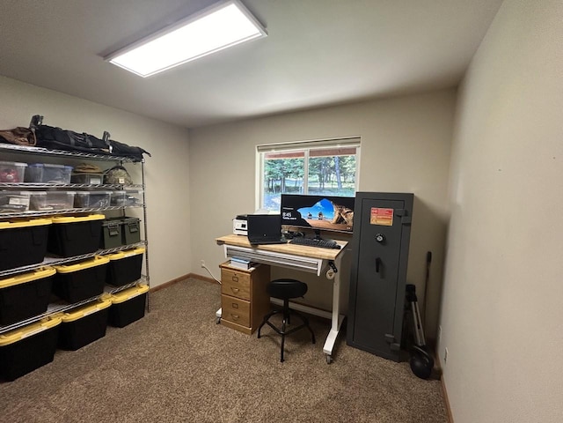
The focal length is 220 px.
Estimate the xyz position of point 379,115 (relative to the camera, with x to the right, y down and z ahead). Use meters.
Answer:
(1.03, -1.01, 2.31)

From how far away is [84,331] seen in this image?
2.11m

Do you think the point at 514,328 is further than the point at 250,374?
No

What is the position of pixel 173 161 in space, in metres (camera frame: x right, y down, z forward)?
(-1.69, -0.78, 3.44)

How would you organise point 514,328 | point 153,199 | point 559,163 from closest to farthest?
point 559,163 < point 514,328 < point 153,199

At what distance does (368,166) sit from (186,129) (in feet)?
9.57

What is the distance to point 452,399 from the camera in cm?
145

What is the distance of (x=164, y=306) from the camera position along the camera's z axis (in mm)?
2887

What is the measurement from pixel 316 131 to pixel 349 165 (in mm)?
570

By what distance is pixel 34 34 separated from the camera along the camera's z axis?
4.47 feet

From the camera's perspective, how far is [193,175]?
145 inches

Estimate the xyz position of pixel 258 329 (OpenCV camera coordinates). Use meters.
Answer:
(-0.26, 1.31, 2.44)

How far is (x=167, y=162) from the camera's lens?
11.0ft

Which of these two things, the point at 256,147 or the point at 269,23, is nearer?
the point at 269,23

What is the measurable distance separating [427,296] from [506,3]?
87.6 inches

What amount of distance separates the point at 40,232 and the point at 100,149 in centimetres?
93

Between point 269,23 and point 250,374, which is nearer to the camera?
point 269,23

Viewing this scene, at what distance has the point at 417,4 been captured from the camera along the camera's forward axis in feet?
3.62

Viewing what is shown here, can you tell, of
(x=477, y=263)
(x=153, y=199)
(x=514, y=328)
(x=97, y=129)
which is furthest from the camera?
(x=153, y=199)

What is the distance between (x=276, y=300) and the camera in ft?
9.90

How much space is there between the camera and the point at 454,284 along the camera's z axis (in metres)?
1.63

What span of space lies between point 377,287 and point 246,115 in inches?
101

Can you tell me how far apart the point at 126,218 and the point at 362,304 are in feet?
9.10
